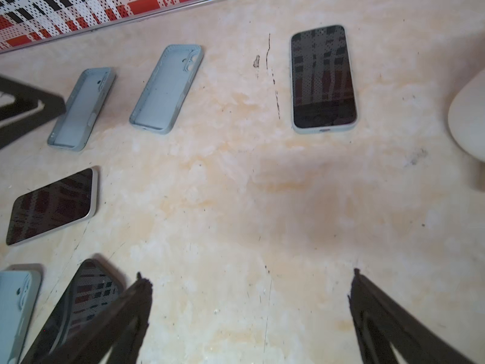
**Question:** How big is the sideways gap from the hand to the black phone at x=96, y=288, and which way? Answer in centimetres.
**Answer:** left: 17

**Question:** my fingertips and the case at x=154, y=114, less than 10 cm apart?
**Answer:** no

**Question:** What distance is the black phone at x=96, y=288 from the camera at? Answer in centimetres. Number only.
**Answer:** 23

